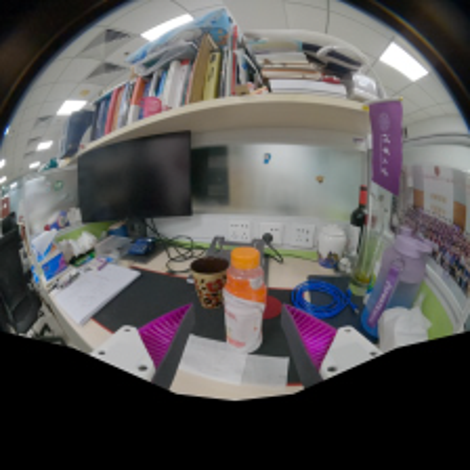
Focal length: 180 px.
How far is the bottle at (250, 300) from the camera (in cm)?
25.2
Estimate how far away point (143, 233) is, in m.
0.756
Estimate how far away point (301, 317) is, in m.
0.117
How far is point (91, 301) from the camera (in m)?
0.363
